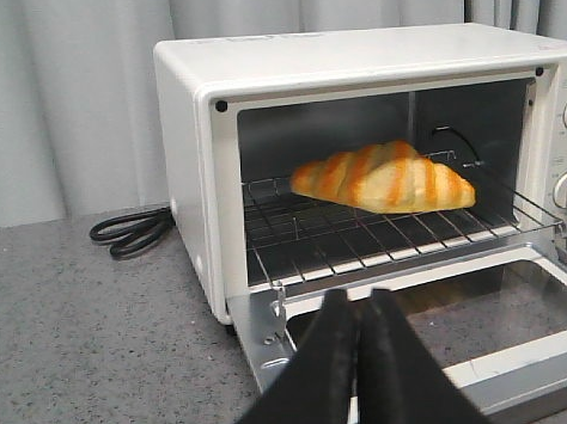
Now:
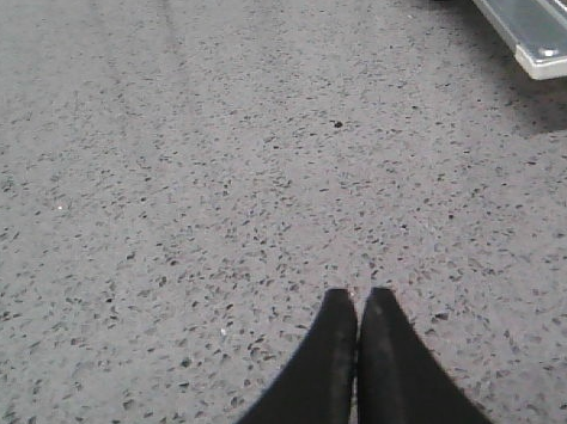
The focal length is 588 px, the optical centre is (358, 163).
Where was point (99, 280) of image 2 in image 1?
out of view
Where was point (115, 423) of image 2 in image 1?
out of view
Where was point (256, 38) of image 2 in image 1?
[68, 393]
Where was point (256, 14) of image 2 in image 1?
[68, 357]
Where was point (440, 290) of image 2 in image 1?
out of view
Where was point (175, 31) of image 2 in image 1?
out of view
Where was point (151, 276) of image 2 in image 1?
out of view
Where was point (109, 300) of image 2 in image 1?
out of view
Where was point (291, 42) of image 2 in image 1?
[101, 398]
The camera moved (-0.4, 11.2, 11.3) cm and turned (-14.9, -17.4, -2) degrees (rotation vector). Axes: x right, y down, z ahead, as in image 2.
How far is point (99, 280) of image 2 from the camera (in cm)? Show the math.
Same point in image 1: out of view, so can't triangulate
Estimated depth: about 19.8 cm
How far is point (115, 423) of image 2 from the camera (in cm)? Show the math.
Same point in image 1: out of view, so can't triangulate
Estimated depth: about 15.4 cm
